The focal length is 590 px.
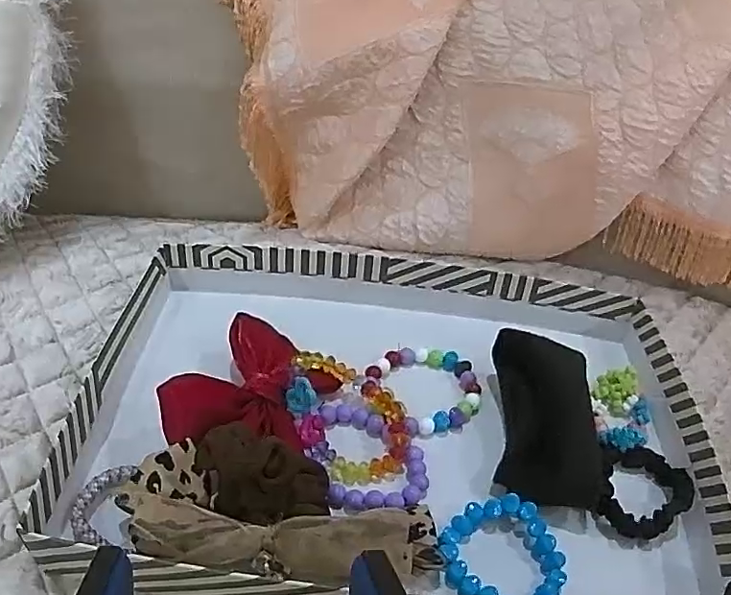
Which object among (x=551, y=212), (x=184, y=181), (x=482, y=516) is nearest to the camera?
(x=482, y=516)

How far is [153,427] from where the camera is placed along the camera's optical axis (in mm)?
289

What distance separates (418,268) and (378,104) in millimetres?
132

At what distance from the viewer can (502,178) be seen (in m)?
0.444

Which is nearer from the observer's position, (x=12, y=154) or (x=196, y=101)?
(x=12, y=154)

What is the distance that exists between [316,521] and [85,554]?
0.306ft

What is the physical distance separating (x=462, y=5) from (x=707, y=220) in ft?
0.815

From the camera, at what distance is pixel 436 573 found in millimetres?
238

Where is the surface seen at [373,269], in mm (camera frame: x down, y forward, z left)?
(-18, 382, -6)

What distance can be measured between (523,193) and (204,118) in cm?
26.8

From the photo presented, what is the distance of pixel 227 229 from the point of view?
0.502 m

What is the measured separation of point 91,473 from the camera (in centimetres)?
25.9

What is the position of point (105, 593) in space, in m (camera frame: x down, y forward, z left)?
(0.049, 0.084, 0.043)

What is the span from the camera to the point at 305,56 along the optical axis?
39.5 centimetres

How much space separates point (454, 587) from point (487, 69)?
0.356 m

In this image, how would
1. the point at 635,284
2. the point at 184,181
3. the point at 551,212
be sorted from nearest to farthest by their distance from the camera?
the point at 551,212
the point at 635,284
the point at 184,181

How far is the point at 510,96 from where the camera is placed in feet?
1.394

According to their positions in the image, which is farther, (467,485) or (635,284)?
(635,284)

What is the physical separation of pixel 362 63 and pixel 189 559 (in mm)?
340

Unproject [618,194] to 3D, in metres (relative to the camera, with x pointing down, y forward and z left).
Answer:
(-0.086, 0.423, -0.195)

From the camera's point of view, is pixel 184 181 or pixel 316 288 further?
pixel 184 181

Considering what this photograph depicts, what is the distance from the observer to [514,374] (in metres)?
0.320

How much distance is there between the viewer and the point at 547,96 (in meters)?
0.417
